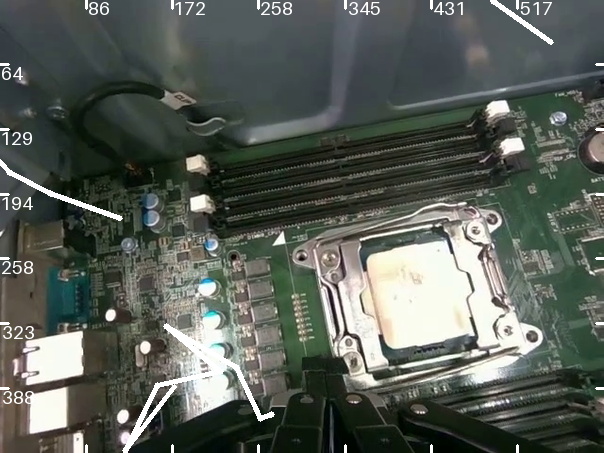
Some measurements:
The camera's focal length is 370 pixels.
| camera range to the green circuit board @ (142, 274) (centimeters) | 18 |
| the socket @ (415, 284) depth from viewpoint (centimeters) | 17 |
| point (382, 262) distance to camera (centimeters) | 17 |
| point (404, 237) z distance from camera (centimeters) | 18 |
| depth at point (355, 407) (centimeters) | 11 |
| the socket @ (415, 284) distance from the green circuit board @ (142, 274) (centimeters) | 13 |
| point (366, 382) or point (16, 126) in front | point (16, 126) |
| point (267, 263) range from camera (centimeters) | 18 |
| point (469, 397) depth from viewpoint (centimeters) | 16 |
